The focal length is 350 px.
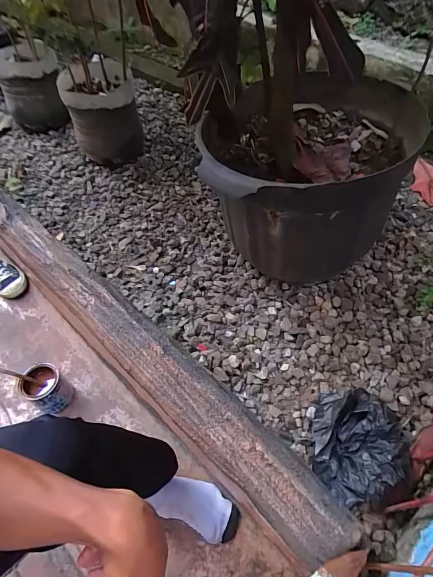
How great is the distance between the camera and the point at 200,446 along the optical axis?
620 millimetres

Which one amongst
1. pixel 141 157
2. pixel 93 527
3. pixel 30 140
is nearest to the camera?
pixel 93 527

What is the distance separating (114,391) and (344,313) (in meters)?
0.686

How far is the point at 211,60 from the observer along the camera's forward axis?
0.586 meters

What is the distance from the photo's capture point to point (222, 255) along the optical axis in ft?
3.247

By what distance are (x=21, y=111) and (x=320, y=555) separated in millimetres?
1723

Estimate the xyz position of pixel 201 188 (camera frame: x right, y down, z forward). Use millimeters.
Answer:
(-53, -348, 1204)

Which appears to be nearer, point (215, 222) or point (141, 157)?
point (215, 222)

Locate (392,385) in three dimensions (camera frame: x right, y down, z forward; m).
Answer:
(0.378, 0.208, 0.742)

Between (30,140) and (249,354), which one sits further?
(30,140)

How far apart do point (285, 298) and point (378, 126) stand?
0.448 m

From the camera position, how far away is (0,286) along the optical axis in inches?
48.00

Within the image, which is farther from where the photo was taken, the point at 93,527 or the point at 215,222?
the point at 215,222

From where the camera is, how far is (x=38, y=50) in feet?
4.403

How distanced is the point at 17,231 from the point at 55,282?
0.209 m

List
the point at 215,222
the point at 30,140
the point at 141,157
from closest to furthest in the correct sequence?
the point at 215,222, the point at 141,157, the point at 30,140

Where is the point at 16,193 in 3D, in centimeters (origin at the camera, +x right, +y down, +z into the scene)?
(-70.2, -33.2, 121.5)

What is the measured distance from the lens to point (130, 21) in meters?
1.729

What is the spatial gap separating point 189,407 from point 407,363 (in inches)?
19.28

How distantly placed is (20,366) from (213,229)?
74.2 centimetres

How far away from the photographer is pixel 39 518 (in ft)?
1.125

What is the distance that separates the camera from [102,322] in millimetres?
755

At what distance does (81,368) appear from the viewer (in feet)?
3.543
